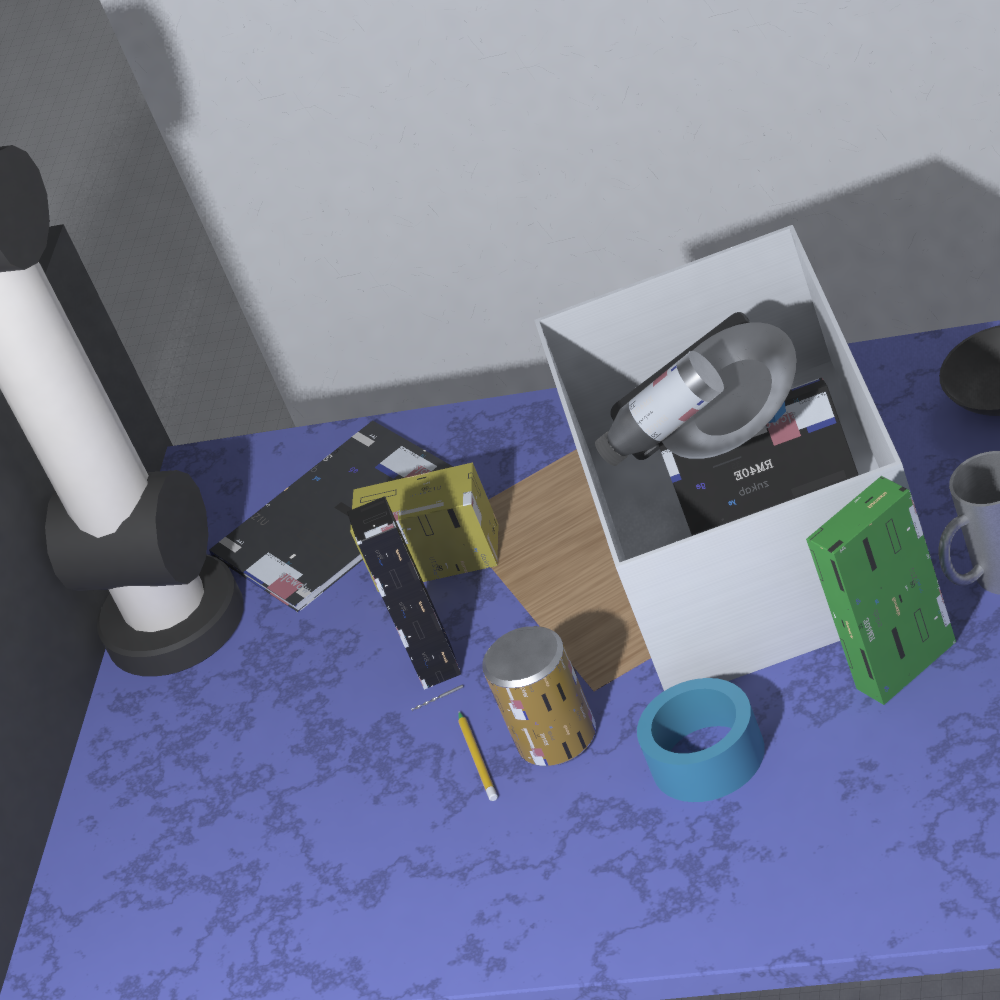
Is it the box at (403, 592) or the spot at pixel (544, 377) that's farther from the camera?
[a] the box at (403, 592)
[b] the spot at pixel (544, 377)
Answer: b
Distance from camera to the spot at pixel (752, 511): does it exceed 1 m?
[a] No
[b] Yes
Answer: b
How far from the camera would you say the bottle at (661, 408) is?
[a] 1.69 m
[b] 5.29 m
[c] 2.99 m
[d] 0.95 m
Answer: c
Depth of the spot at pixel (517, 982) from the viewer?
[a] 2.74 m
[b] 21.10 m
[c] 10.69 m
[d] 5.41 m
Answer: a
